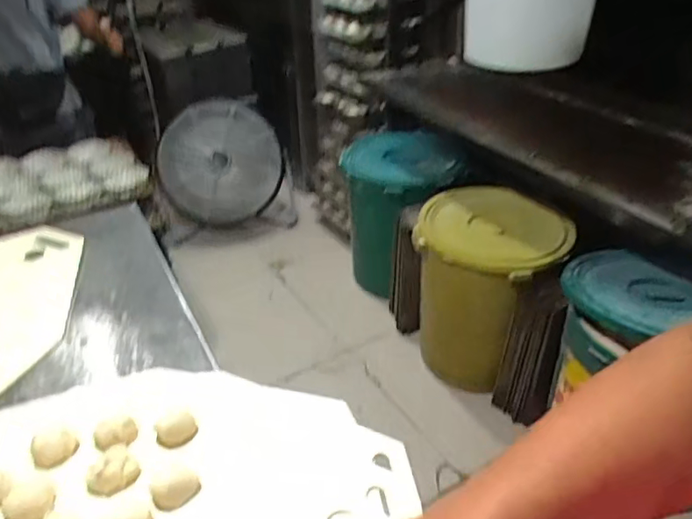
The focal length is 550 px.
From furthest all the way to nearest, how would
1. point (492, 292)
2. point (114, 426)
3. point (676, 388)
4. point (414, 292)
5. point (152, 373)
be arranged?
point (414, 292), point (492, 292), point (152, 373), point (114, 426), point (676, 388)

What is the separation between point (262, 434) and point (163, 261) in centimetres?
44.1

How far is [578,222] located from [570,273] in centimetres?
23.9

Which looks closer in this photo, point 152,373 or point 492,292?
point 152,373

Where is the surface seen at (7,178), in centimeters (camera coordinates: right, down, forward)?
(-77.9, -18.7, 125.6)

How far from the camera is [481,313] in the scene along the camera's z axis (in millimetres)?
1518

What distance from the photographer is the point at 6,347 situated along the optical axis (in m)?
0.82

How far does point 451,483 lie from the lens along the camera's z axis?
147.4 cm

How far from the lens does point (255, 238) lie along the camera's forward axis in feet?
7.82

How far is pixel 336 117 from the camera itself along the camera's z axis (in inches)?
90.91

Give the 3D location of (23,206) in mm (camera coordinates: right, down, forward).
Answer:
(-714, -117, 1207)

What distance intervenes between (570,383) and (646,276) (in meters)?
0.32

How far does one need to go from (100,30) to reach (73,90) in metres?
0.41

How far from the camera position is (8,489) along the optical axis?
1.877 ft

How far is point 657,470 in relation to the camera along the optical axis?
12.42 inches

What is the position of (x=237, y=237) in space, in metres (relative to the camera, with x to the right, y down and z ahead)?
(-0.472, -0.097, 2.367)

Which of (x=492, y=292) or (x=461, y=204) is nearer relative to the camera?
(x=492, y=292)

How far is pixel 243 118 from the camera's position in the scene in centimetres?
251.4

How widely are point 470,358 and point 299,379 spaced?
55.2 centimetres

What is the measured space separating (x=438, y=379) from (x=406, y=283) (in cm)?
34.0

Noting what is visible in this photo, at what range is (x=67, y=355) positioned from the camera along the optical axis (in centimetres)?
77.7

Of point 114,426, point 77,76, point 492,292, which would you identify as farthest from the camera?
point 77,76

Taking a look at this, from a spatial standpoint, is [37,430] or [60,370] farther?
[60,370]
